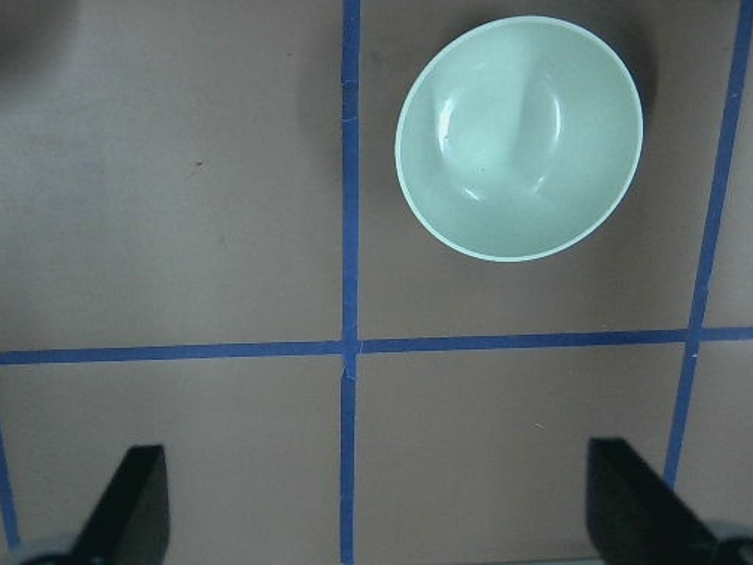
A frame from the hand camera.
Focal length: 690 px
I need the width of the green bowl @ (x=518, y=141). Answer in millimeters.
134 millimetres

